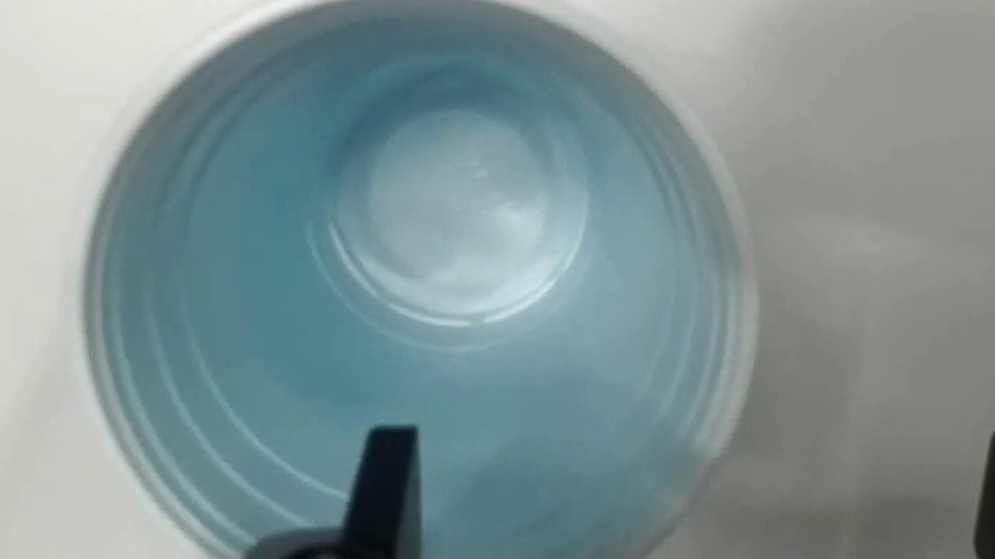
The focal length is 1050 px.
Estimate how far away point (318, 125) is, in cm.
22.3
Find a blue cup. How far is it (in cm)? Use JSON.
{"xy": [418, 235], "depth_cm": 25.2}
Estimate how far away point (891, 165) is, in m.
0.26
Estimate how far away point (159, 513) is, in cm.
15.2
